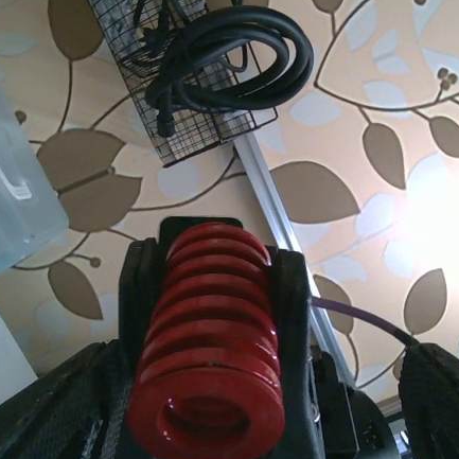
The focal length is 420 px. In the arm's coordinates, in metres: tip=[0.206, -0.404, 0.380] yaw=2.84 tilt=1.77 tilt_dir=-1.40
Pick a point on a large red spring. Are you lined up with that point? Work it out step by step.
Large red spring: pixel (207, 399)
Going straight down, the gripper lands at: (269, 366)
Offset right in the picture ≈ -0.003 m
Offset up in the picture ≈ -0.017 m
Picture right, in the arm's axes = (cos(yaw), sin(yaw)) = (cos(2.84), sin(2.84)) = (-0.955, 0.297)
Picture up, in the arm's axes = (-sin(yaw), cos(yaw)) = (-0.297, -0.955)
Move = offset right · picture right + offset up · picture up = -0.003 · (-0.955, 0.297) + (-0.017) · (-0.297, -0.955) = (0.008, 0.015) m
Target = tip + move = (0.206, -0.404) + (0.008, 0.015) = (0.214, -0.389) m
Length of the move = √(0.008² + 0.015²) = 0.017 m
Lined up (within 0.02 m)? 0.017 < 0.02, so yes
